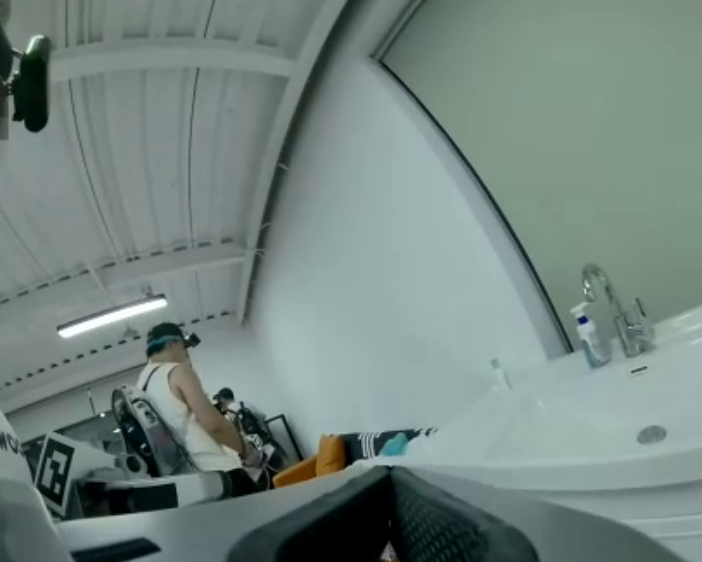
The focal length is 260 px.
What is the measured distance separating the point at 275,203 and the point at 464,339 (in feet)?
6.26

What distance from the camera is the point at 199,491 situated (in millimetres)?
151

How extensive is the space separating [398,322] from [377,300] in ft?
0.56

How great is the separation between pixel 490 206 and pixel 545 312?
45.3 cm

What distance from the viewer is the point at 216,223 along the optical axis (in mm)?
2400

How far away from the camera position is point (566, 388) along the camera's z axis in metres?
0.49

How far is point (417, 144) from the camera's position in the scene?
993 mm

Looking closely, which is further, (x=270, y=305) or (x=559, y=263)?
(x=270, y=305)

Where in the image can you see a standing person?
[184,405]

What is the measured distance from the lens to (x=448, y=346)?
0.97 m

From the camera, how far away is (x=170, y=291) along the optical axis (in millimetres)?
2838

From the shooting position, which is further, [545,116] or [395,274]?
[395,274]

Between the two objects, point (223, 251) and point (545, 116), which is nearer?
point (545, 116)

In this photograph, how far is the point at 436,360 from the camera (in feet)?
3.36

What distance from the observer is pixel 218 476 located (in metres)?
0.17

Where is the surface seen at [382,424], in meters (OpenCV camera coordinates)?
(0.176, 0.863, 1.409)

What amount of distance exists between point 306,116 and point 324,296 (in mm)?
1206

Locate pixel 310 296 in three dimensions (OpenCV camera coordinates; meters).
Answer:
(-0.298, 0.110, 1.929)
